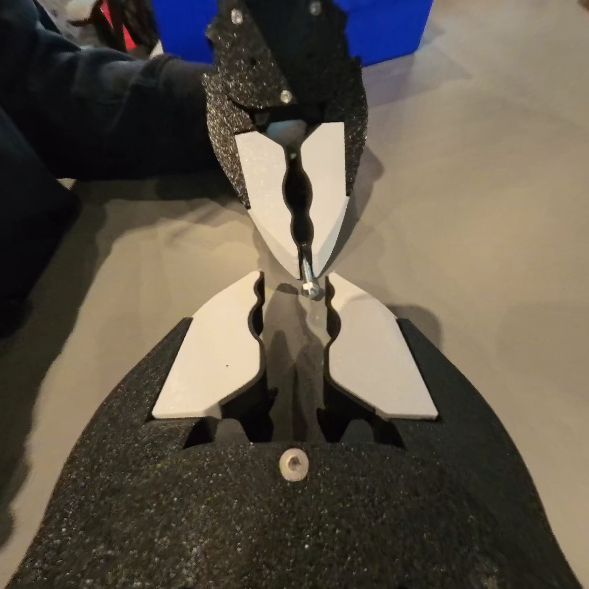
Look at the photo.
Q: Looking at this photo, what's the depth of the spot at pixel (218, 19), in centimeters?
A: About 12.4 cm
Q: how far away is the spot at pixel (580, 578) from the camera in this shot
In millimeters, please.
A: About 98 mm
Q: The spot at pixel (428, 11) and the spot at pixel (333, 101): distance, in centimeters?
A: About 25.9 cm
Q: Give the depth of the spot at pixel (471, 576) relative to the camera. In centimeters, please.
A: About 3.6 cm
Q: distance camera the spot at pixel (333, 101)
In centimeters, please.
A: About 13.9 cm
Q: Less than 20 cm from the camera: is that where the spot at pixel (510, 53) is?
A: No
